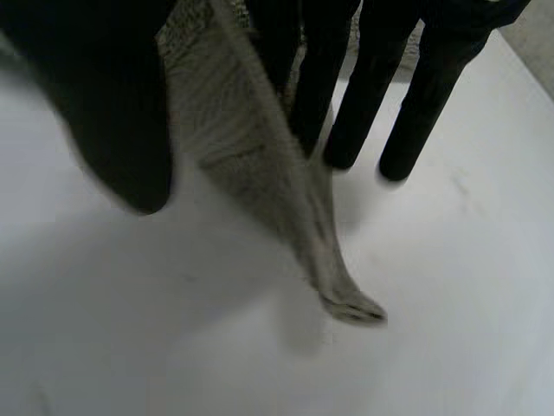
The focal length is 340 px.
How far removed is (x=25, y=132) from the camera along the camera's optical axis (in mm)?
124

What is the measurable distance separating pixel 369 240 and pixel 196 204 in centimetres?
9.3

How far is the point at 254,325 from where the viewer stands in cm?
13.2

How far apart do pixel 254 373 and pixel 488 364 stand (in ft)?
0.451

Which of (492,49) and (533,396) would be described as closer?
(533,396)

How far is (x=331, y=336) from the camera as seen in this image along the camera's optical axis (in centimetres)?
14.6

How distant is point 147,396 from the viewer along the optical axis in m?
0.106

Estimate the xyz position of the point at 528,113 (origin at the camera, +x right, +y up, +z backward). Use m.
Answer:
(0.305, 0.110, -0.405)

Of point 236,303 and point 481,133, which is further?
point 481,133

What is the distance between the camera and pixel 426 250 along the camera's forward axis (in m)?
0.198

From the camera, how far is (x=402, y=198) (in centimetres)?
20.9

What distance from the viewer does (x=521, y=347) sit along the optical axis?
200 millimetres

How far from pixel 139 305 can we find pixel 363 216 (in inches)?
4.80

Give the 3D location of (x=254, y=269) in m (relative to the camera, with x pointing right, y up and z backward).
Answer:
(-0.008, -0.027, -0.142)

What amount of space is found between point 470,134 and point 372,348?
227 mm

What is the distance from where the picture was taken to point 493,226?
24.5 cm

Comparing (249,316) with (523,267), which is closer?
(249,316)
